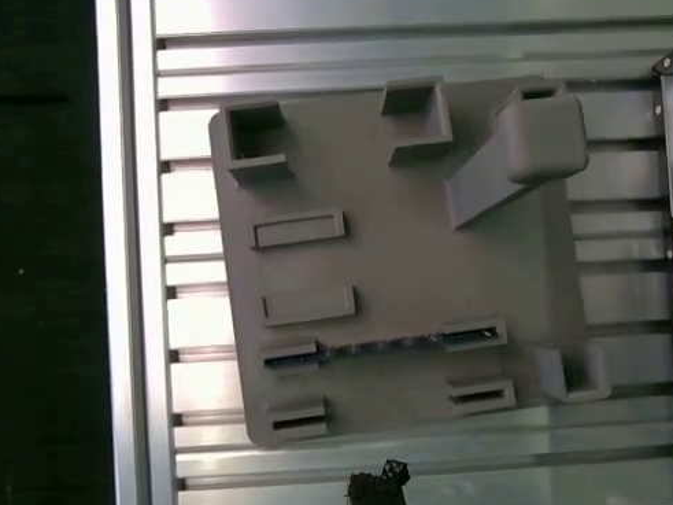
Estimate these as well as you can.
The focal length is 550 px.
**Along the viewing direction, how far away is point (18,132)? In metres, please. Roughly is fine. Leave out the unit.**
1.17

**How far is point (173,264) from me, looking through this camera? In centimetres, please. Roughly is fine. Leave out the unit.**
34

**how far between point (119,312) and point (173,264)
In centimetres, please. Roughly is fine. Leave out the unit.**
4

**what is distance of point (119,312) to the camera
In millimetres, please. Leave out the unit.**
336

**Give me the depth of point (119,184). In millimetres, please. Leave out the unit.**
344

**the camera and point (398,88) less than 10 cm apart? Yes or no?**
no

